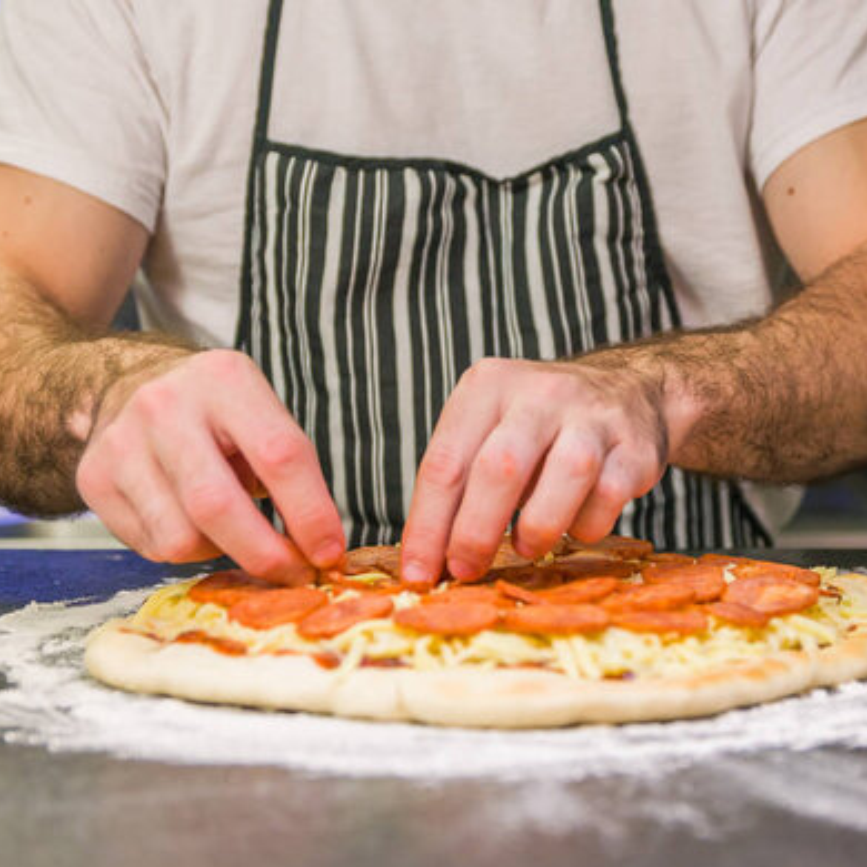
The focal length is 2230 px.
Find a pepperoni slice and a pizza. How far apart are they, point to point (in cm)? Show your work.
Pepperoni slice: at (570, 592), depth ≈ 92.9 cm
Pizza: at (512, 636), depth ≈ 88.6 cm
Gap across the image ≈ 2.8 cm
Depth gap = 92.9 - 88.6 = 4.3 cm
Straight-line distance = sqrt(gap across the image^2 + depth gap^2) = sqrt(2.8^2 + 4.3^2) = 5.1 cm
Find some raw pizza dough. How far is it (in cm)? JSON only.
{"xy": [505, 688], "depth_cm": 83.4}
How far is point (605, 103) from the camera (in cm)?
125.2
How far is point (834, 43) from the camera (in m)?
1.246
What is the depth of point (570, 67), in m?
1.247
